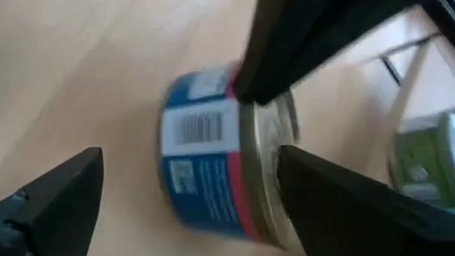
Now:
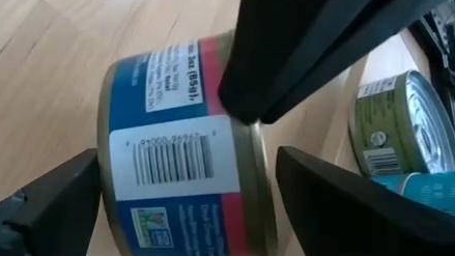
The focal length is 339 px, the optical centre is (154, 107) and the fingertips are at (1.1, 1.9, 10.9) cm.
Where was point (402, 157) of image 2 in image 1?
[444, 193]
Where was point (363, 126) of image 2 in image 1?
[403, 161]
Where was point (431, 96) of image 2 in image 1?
out of view
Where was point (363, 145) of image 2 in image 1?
[403, 179]
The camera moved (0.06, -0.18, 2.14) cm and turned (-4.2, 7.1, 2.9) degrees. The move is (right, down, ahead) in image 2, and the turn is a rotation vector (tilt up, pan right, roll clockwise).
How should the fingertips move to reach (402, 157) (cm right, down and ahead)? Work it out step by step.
Same point in image 1: (444, 193)
Lens distortion: small
Corrected for the turn = (444, 193) rotated by (4.2, -7.1, -2.9) degrees = (378, 148)
Shift in x = 378 - 402 = -24 px
Pixels from centre = 378 - 154 = 224 px
Depth = (focal length * move right - pixels from centre * move ahead) / shift = (339 * 0.06 - 224 * 2.14) / (-24) = (20.34 - 479.36) / (-24) = -459.02 / (-24) = 19.1 cm
Right of the camera ~ 14.2 cm
Down from the camera ~ 2.8 cm
From the fingertips = (right, down, depth) - fingertips = (14.2, 2.8, 19.1) - (1.1, 1.9, 10.9) = (13.1, 0.9, 8.2) cm
Between the fingers? no
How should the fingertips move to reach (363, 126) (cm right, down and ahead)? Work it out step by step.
Same point in image 1: (403, 161)
Lens distortion: small
Corrected for the turn = (403, 161) rotated by (4.2, -7.1, -2.9) degrees = (344, 122)
Shift in x = 344 - 363 = -19 px
Pixels from centre = 344 - 154 = 190 px
Depth = (focal length * move right - pixels from centre * move ahead) / shift = (339 * 0.06 - 190 * 2.14) / (-19) = (20.34 - 406.6) / (-19) = -386.26 / (-19) = 20.3 cm
Right of the camera = (x - centre x) * depth / focal length = (363 - 154) * 20.3 / 339 = 12.5 cm
Down from the camera = (y - centre y) * depth / focal length = (126 - 107) * 20.3 / 339 = 1.1 cm
From the fingertips = (right, down, depth) - fingertips = (12.5, 1.1, 20.3) - (1.1, 1.9, 10.9) = (11.4, -0.8, 9.4) cm
Between the fingers? no
